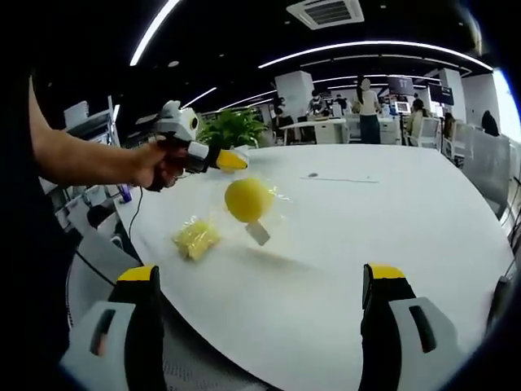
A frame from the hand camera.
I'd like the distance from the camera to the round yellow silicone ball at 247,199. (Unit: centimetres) 26.4 centimetres
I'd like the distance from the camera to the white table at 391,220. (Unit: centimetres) 29.6 centimetres
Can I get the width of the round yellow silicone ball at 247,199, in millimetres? 72 millimetres
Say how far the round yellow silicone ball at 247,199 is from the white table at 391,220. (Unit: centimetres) 31.1 centimetres
